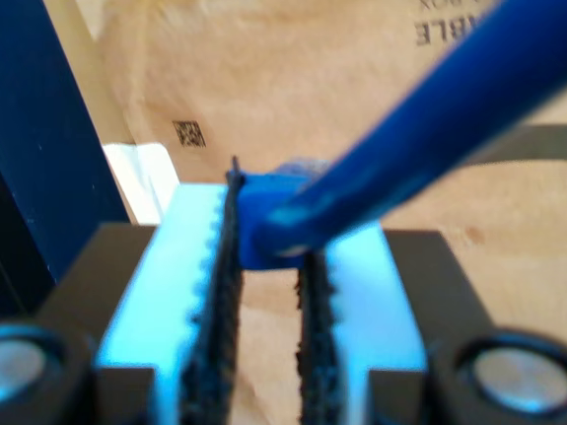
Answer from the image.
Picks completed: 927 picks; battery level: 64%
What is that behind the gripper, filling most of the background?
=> It is crinkled brown paper packaging with dark printing on it.
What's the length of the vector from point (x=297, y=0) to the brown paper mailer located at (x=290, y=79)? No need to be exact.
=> I get 4 cm.
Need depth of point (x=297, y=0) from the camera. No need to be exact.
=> Maybe 30 cm.
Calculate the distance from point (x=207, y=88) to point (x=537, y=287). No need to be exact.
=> roughly 24 cm
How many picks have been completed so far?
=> So far, 927 picks have been completed.
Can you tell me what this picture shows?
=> A gripper with two dark-edged, light blue fingers is holding a shiny blue object in front of crinkled brown paper with some printing on it.
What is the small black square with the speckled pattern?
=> It looks like a square printed code, similar to a QR code, on the brown paper.
